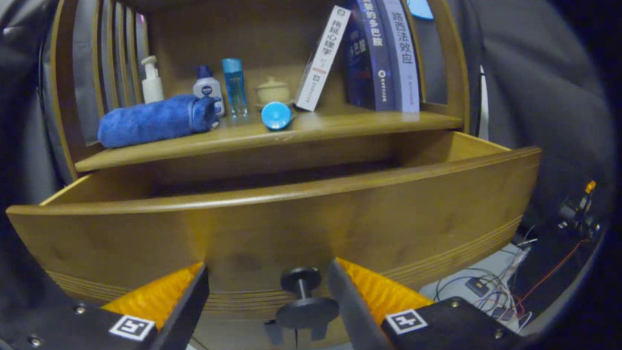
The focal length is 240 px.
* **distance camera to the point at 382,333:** 6.7 centimetres.
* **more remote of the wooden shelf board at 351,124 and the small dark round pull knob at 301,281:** The wooden shelf board.
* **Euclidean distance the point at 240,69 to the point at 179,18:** 26.9 centimetres.
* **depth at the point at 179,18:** 41.3 centimetres.
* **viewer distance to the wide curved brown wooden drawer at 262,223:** 13.0 centimetres.
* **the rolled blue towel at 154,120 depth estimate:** 25.8 centimetres.
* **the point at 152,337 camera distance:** 5.2 centimetres.
